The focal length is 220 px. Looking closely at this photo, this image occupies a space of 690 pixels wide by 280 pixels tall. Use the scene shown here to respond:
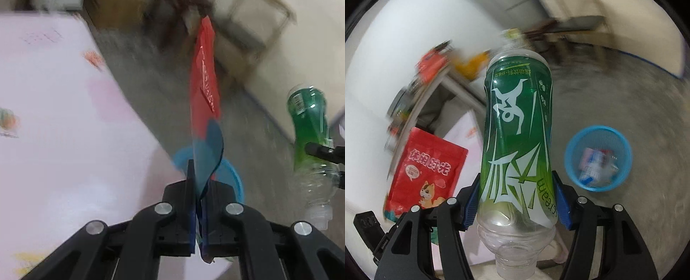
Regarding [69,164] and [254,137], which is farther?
[254,137]

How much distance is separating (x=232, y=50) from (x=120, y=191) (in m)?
1.551

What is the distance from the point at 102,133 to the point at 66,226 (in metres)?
0.138

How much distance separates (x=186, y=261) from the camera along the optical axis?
22.8cm

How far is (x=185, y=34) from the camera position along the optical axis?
5.765 ft

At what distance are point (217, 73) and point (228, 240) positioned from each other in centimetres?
160.5

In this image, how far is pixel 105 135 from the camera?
0.295 meters

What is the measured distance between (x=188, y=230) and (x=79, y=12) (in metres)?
1.725

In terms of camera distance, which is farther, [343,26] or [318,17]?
[318,17]

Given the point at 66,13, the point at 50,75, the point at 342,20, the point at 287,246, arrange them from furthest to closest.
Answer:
the point at 66,13
the point at 342,20
the point at 50,75
the point at 287,246

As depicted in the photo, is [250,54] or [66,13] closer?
[250,54]

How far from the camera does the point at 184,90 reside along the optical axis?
1.263m

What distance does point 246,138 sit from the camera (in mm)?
1222

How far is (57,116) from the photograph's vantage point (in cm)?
27.7

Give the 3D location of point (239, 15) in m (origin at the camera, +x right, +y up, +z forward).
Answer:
(0.495, 0.949, 1.424)

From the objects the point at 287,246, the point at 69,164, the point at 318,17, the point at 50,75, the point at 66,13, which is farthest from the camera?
the point at 66,13

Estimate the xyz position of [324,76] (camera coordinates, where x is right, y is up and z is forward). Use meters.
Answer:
(0.976, 0.394, 1.127)

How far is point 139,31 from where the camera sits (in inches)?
58.67

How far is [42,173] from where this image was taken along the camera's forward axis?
22.5 centimetres

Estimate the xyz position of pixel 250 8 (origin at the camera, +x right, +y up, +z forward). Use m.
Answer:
(0.566, 0.967, 1.338)

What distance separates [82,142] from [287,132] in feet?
4.861

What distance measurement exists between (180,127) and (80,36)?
2.360ft

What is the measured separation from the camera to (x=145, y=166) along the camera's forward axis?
11.47 inches
